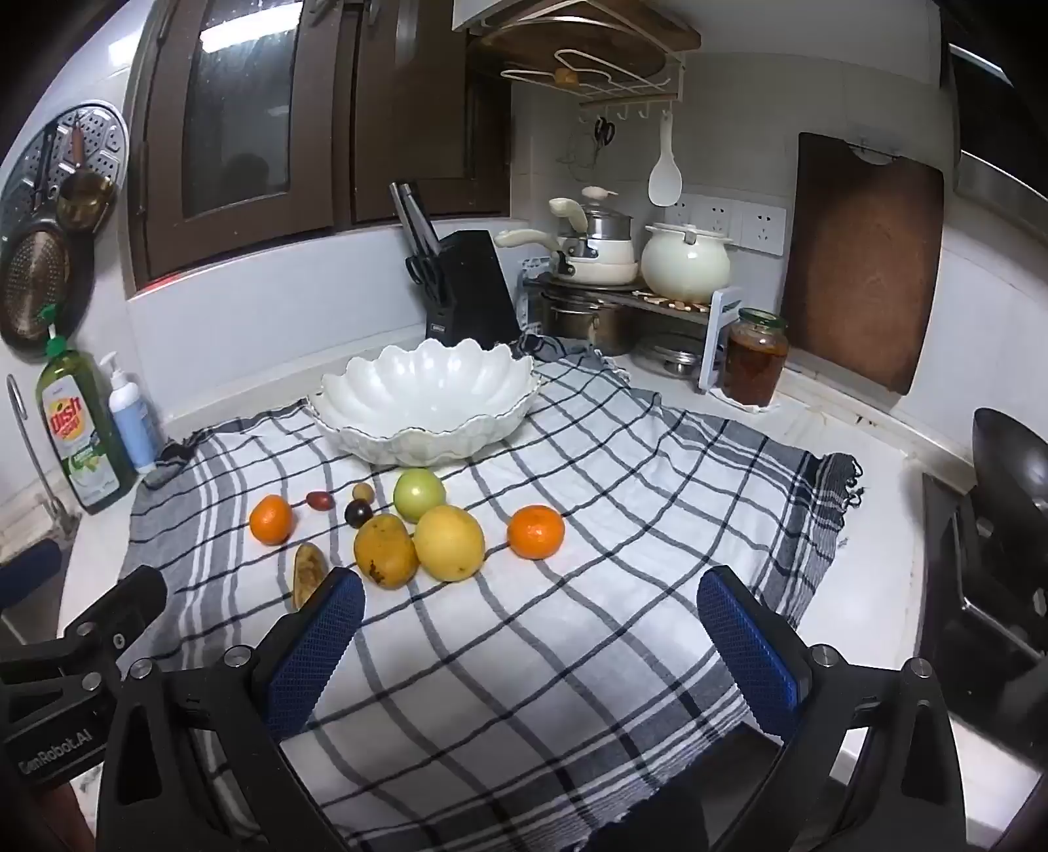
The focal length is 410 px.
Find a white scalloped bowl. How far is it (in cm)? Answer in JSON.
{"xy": [431, 404], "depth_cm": 54.7}
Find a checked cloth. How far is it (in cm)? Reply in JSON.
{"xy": [507, 708], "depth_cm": 22.0}
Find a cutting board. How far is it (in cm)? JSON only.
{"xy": [835, 300], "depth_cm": 48.9}
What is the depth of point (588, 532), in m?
0.352
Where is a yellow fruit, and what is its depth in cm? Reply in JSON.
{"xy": [449, 537], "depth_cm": 28.3}
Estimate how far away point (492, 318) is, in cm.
67.2
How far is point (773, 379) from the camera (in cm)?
54.7
